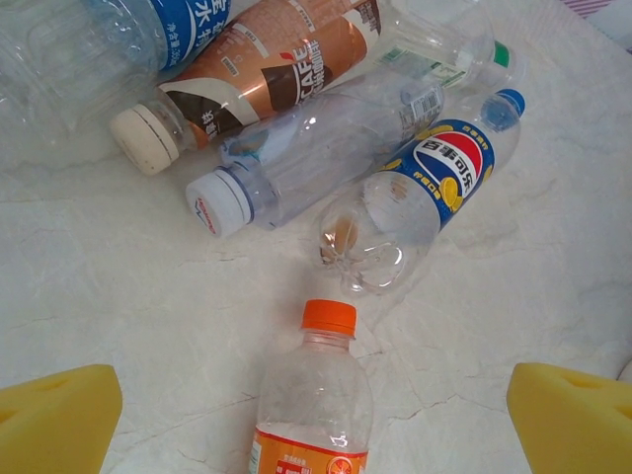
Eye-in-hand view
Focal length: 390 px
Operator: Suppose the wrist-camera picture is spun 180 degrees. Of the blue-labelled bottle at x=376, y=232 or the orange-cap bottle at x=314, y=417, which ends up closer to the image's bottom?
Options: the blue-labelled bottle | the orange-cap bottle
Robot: the blue-labelled bottle
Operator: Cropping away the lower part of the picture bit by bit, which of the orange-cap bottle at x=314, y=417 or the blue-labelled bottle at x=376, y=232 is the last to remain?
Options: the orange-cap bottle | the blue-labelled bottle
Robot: the blue-labelled bottle
